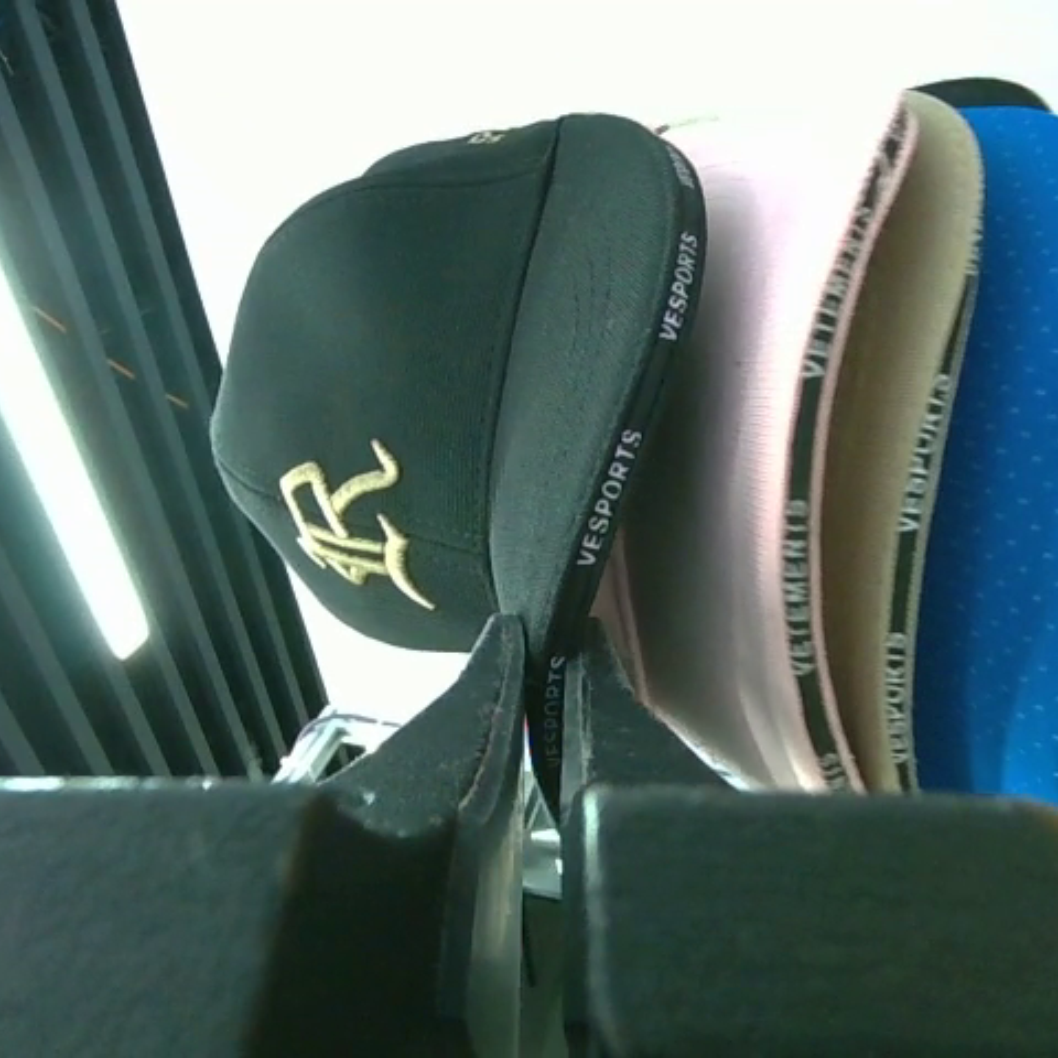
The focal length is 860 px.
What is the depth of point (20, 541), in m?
2.034
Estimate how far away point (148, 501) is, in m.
2.373
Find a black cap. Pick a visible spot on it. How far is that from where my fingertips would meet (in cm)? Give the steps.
Where the fingertips would meet: pixel (555, 636), depth ≈ 14.9 cm
Black cap: pixel (459, 325), depth ≈ 18.8 cm
Ahead = object depth - fingertip depth = 18.8 - 14.9 = 3.9 cm
Right of the fingertips ≈ -2.3 cm
Down from the fingertips ≈ -6.3 cm
Straight-line distance = √(ahead² + right² + down²) = √(3.9² + (-2.3)² + (-6.3)²) = 7.8 cm
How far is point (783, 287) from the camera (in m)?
0.156
